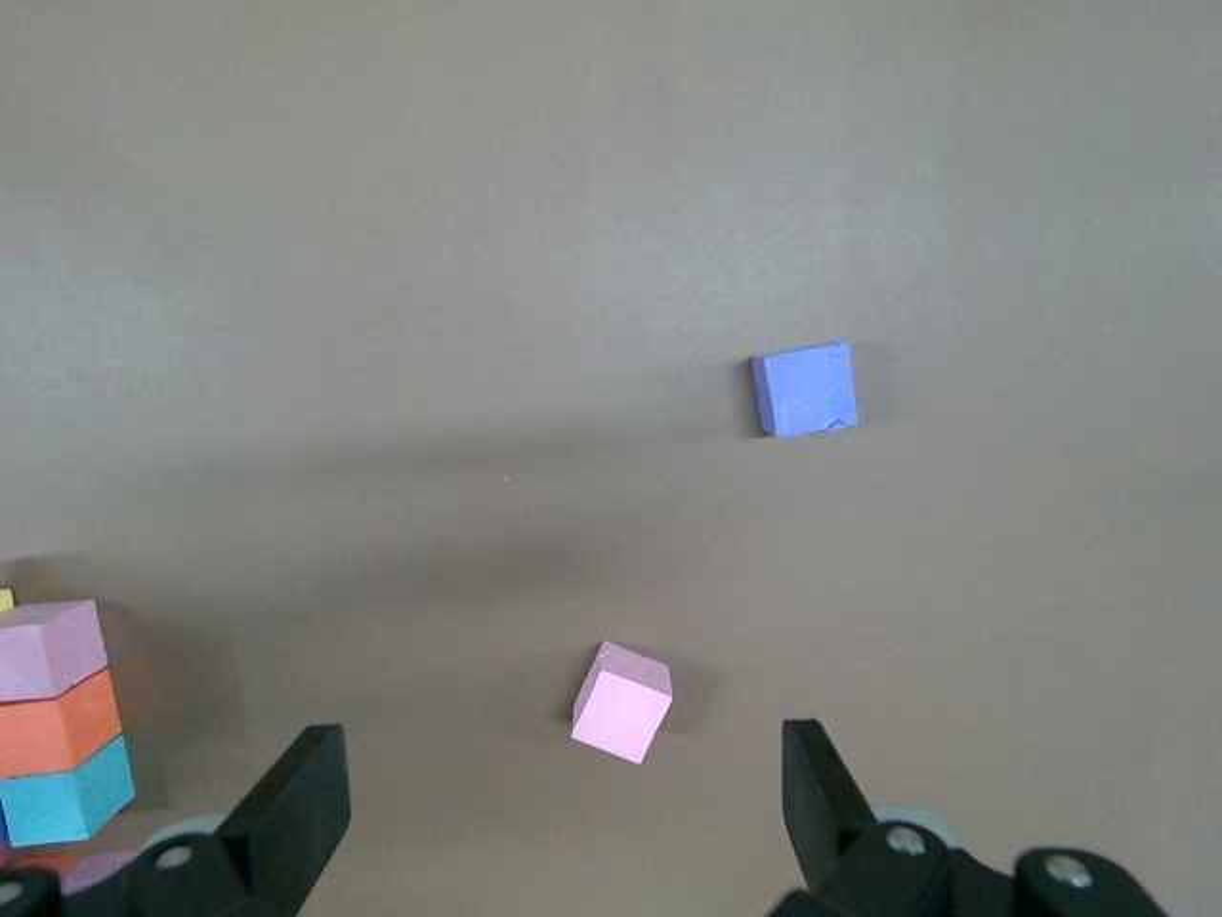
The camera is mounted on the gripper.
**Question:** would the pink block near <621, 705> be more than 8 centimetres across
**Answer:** No

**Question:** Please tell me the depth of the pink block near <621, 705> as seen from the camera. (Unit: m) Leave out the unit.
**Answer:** 0.562

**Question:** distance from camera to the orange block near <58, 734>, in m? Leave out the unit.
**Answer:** 0.574

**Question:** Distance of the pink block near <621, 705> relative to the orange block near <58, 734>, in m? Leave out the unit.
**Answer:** 0.443

